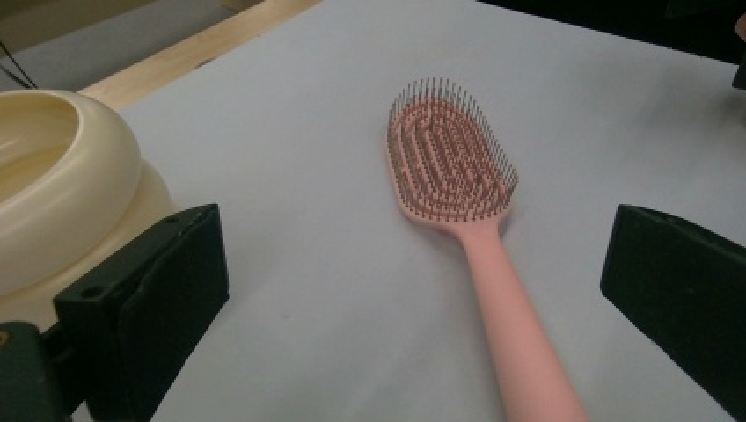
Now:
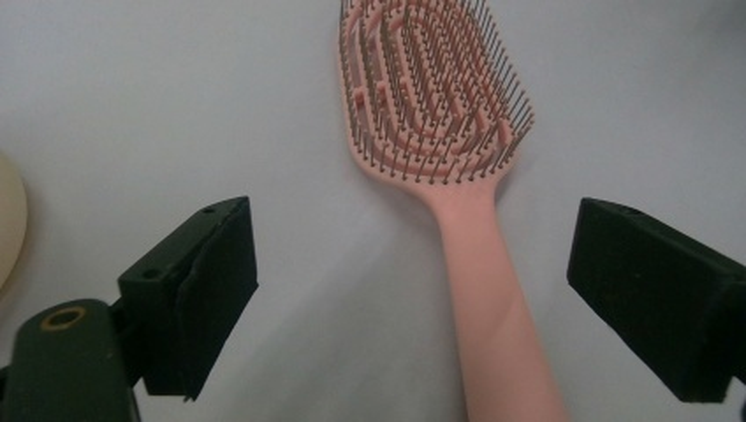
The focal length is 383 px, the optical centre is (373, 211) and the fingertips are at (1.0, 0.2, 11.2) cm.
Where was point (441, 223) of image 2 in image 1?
[465, 246]
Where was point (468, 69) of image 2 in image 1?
[474, 153]
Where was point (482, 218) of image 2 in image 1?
[492, 240]
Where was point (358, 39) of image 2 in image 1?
[400, 138]
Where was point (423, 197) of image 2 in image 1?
[451, 230]
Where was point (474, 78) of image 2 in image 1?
[478, 159]
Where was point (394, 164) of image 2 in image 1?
[431, 212]
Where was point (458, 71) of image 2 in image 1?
[467, 155]
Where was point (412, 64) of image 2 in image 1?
[437, 152]
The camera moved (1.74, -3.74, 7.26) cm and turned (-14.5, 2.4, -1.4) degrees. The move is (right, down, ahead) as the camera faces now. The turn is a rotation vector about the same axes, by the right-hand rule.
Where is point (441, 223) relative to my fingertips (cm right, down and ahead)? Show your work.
Same point in image 1: (465, 246)
Lens distortion: small
Corrected for the turn = (465, 246) rotated by (14.5, -2.4, 1.4) degrees = (449, 151)
Parallax in y = 151 - 223 = -72 px
Pixels from centre = 151 - 211 = -60 px
Depth = (focal length * move down - pixels from centre * move ahead) / parallax = (383 * (-3.74) - (-60) * 7.26) / (-72) = (-1432.42 - (-435.6)) / (-72) = -996.82 / (-72) = 13.8 cm
Right of the camera = (x - centre x) * depth / focal length = (441 - 373) * 13.8 / 383 = 2.5 cm
Down from the camera = (y - centre y) * depth / focal length = (223 - 211) * 13.8 / 383 = 0.4 cm
Offset = (right, down, depth) - fingertips = (2.5, 0.4, 13.8) - (1.0, 0.2, 11.2) = (1.5, 0.2, 2.6) cm
Between the fingers? no
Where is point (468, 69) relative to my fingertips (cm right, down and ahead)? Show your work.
Same point in image 1: (474, 153)
Lens distortion: small, but there's too little parallax to triangulate reliably
Depth ~ 17.2 cm
Right of the camera = (x - centre x) * depth / focal length = (468 - 373) * 17.2 / 383 = 4.3 cm
Down from the camera = (y - centre y) * depth / focal length = (69 - 211) * 17.2 / 383 = -6.4 cm
Offset = (right, down, depth) - fingertips = (4.3, -6.4, 17.2) - (1.0, 0.2, 11.2) = (3.3, -6.6, 6.0) cm
Between the fingers? no
